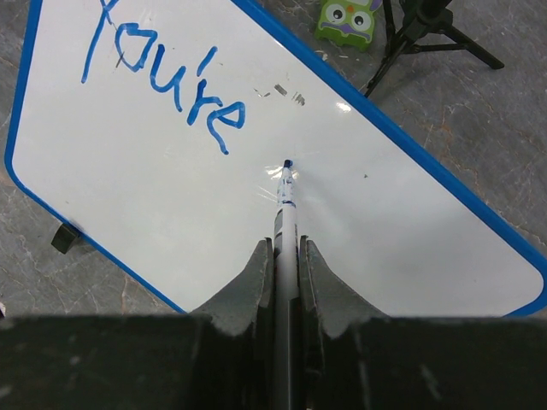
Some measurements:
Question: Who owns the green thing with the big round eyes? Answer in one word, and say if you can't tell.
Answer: Unknown

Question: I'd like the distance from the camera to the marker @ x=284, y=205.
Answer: 15.7 centimetres.

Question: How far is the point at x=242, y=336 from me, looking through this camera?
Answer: 4.1 centimetres.

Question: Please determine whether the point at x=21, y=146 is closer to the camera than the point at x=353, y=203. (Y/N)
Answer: N.

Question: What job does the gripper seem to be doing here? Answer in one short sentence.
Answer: It seems to be writing on a whiteboard with a marker.

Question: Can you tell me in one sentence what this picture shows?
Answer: A dark gripper holds a white marker with a dark tip over a blue-edged whiteboard that has blue handwriting on it and lies on a grey floor, with a green toy-like object with big eyes and black tripod-like legs near the top.

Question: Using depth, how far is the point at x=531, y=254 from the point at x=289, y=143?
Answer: 12.7 centimetres.

